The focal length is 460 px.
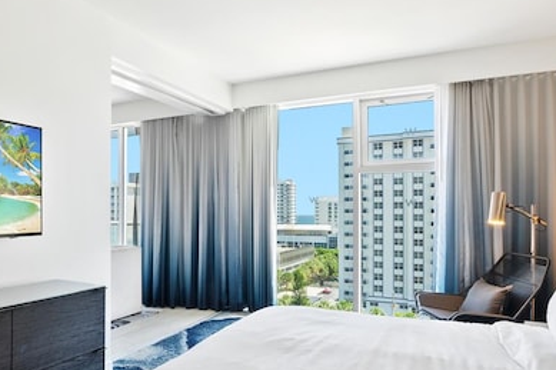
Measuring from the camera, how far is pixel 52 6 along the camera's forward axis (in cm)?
281

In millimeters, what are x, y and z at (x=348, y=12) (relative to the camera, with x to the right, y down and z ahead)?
(482, -1243, 3525)

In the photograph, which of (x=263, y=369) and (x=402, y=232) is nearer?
(x=263, y=369)

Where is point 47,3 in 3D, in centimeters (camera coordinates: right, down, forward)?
(-145, -114, 278)

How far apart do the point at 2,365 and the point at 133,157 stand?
4228mm

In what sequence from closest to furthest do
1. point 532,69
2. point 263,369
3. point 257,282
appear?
point 263,369 < point 532,69 < point 257,282

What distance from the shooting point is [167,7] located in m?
3.26

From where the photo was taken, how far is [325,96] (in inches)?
196

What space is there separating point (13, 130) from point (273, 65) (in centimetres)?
284

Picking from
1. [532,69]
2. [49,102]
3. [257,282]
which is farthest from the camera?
[257,282]

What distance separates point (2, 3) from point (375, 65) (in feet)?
11.2

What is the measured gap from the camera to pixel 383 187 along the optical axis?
16.5ft

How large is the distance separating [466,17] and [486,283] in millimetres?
2104

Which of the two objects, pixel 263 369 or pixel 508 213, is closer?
pixel 263 369

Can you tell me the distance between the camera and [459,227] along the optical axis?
14.7 feet

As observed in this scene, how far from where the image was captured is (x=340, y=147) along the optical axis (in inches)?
206

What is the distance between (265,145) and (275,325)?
3192 millimetres

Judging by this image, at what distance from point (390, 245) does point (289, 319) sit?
2.73 metres

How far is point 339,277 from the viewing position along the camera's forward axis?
5140 millimetres

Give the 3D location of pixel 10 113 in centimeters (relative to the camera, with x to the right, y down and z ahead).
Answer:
(-154, -42, 248)

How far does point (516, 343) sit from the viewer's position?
212 centimetres

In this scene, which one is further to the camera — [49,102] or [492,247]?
[492,247]

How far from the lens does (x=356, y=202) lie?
5.09m
